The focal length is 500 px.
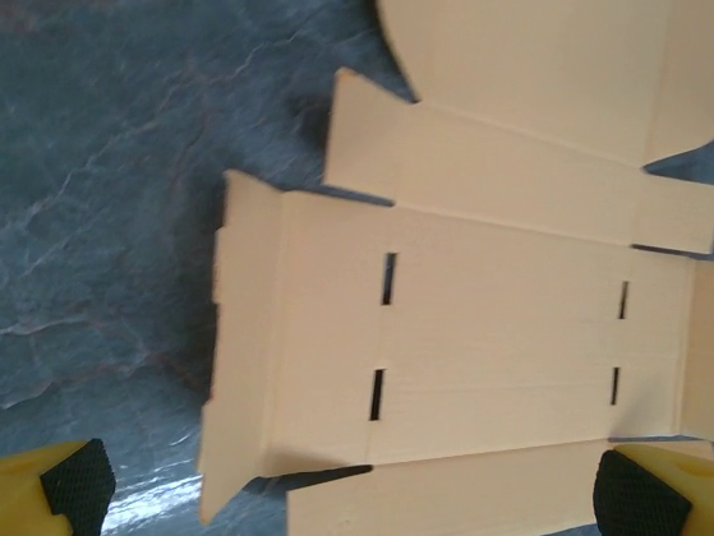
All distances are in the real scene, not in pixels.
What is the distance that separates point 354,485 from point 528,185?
0.146 m

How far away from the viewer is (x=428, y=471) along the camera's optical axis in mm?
209

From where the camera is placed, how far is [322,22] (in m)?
0.170

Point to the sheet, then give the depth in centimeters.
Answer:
(506, 304), 22.7 centimeters

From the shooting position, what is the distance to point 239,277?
13.9 cm

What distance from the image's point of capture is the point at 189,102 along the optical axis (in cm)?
15.4

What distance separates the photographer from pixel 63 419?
5.86 inches

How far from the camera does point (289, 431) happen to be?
0.176 m

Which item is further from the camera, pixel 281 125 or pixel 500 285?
pixel 500 285

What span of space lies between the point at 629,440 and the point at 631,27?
20.9cm

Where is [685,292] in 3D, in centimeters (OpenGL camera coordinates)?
(18.4, -1.4, -28.2)

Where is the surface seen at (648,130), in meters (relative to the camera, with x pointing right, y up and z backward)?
(0.148, 0.070, -0.258)

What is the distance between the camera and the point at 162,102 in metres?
0.151

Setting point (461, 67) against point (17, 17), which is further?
point (461, 67)

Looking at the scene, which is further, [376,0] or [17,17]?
[376,0]

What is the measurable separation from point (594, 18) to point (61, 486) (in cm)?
26.2

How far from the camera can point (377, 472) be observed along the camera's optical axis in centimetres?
19.4

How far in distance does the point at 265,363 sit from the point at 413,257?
0.073 m
